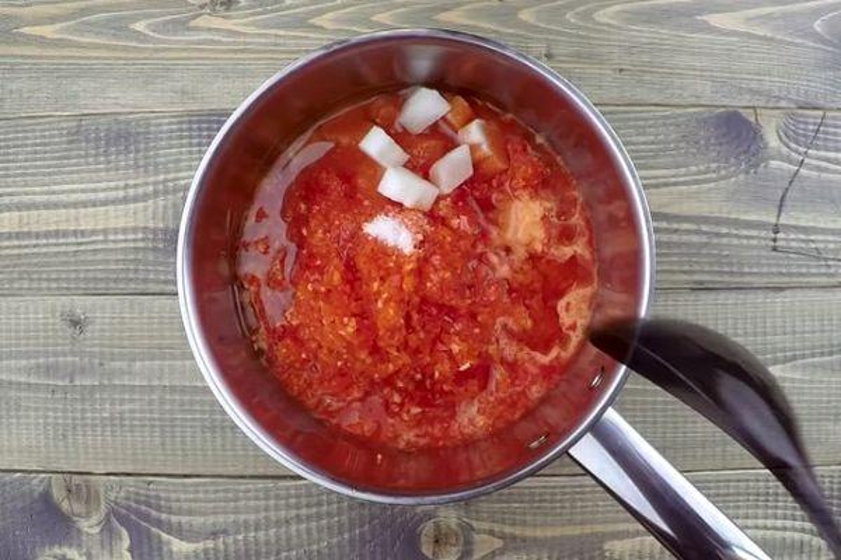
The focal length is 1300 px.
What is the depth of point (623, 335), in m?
0.499
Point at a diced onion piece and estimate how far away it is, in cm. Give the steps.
Position in the image: (407, 188)
Endpoints: (380, 179), (433, 199)
Size in the image = √((433 − 380)² + (199 − 179)²) = 57 px
Physical size ≈ 2.2 cm
Depth = focal length × physical size / size in the image = 1300 × 2.2 / 57 = 50.2 cm
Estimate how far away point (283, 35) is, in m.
0.549
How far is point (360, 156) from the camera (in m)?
0.517
